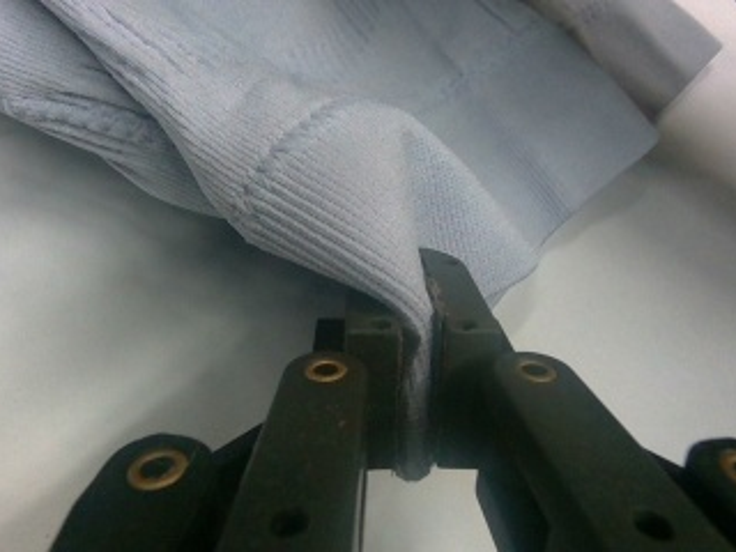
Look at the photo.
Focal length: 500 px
[request] Work out whether the spot at <185, 520> or the spot at <343, 162> is the more distant one. Reply in plain English.
[reply] Ranking the spot at <185, 520> and the spot at <343, 162> by depth, the farther comes out as the spot at <343, 162>.
[request] Between the spot at <302, 399> and the spot at <658, 424>, which is nearer the lens? Reply in plain English.
[reply] Of the spot at <658, 424> and the spot at <302, 399>, the shallower in depth is the spot at <302, 399>.
[request] Compare the spot at <428, 70> with the spot at <201, 113>: which one is closer to the camera? Reply in plain English.
[reply] When the spot at <428, 70> and the spot at <201, 113> are compared by distance to the camera, the closer is the spot at <201, 113>.
[request] At what distance from the camera does the spot at <35, 507> appear? Reply in plain English.
[reply] The spot at <35, 507> has a depth from the camera of 10.1 centimeters.
